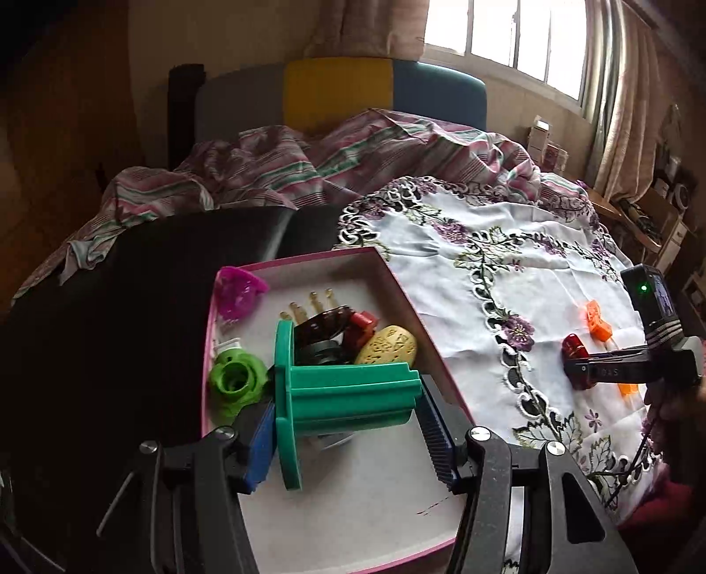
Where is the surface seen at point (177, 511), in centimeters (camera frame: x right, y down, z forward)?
(-5.0, 5.8, 4.9)

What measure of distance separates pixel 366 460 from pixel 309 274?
208 millimetres

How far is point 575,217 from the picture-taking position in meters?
0.471

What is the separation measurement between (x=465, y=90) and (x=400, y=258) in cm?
87.7

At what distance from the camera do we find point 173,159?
84.1 cm

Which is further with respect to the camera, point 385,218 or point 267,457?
point 385,218

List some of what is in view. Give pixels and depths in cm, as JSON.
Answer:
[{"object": "red case", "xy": [574, 347], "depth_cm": 23.9}, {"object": "pink-rimmed box", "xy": [406, 307], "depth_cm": 25.6}, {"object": "magenta cup", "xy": [238, 294], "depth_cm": 25.4}, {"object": "green plastic spool", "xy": [353, 393], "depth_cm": 10.1}]

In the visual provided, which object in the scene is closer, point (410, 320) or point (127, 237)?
point (410, 320)

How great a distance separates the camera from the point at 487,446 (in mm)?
64

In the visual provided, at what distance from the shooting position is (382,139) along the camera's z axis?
621 mm

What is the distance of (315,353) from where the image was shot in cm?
18.2

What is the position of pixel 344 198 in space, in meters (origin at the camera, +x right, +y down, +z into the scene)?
(-0.014, -0.253, 0.589)

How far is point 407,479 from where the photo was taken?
0.166 meters

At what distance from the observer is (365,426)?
0.343ft

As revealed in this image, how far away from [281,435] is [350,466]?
11.8 cm

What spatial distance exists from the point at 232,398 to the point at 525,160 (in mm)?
760

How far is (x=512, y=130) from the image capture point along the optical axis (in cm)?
95.7

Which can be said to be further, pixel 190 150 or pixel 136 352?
pixel 190 150
